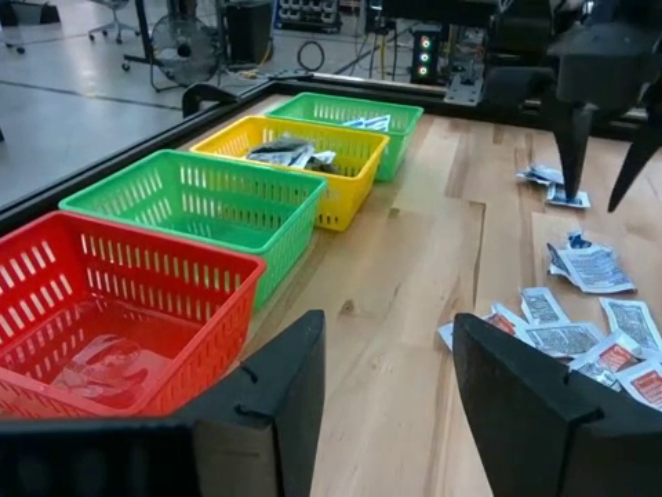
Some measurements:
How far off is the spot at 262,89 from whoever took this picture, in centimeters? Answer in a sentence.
In this image, the depth of the spot at 262,89 is roughly 77.5 centimeters.
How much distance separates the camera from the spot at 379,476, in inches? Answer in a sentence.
The distance between the lens and the spot at 379,476 is 8.6 inches.
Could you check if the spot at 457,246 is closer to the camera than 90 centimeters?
yep
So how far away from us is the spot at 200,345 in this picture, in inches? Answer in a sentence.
The spot at 200,345 has a depth from the camera of 8.5 inches.
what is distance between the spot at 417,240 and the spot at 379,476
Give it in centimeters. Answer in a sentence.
From the spot at 417,240 to the spot at 379,476 it is 22.6 centimeters.
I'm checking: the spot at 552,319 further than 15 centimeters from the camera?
yep
